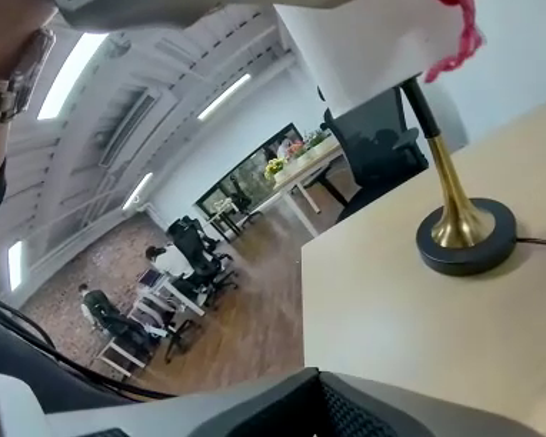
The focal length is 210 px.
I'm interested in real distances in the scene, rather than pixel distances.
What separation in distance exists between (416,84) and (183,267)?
2893 mm

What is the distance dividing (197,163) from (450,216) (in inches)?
182.29

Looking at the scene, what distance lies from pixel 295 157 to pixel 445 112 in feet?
3.471

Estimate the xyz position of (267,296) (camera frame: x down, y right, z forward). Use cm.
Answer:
(75.4, -6.7, 202.2)

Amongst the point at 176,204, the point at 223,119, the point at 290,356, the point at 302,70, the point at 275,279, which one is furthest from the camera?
the point at 176,204

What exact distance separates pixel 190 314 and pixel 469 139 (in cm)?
365.0

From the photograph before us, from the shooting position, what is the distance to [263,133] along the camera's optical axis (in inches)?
158.72

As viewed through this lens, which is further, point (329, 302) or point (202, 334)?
point (202, 334)

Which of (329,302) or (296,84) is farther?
(296,84)

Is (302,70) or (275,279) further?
(302,70)

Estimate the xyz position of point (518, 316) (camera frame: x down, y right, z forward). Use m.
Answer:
(0.077, 0.214, 0.099)

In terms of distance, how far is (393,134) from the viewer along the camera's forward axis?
41.82 inches

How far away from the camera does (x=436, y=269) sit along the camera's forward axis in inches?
8.11

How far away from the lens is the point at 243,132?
4.079 meters

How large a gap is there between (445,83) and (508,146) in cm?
97.4

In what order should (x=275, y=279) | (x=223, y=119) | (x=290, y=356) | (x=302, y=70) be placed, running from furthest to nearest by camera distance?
(x=223, y=119) → (x=302, y=70) → (x=275, y=279) → (x=290, y=356)

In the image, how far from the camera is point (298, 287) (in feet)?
5.872

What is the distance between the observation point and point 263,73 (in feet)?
11.938

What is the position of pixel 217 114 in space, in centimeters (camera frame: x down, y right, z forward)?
(-193.6, -105.8, 401.6)

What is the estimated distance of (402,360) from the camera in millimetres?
156

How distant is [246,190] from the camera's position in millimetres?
4371

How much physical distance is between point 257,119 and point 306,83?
1.057 meters

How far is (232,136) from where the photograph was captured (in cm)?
412.4
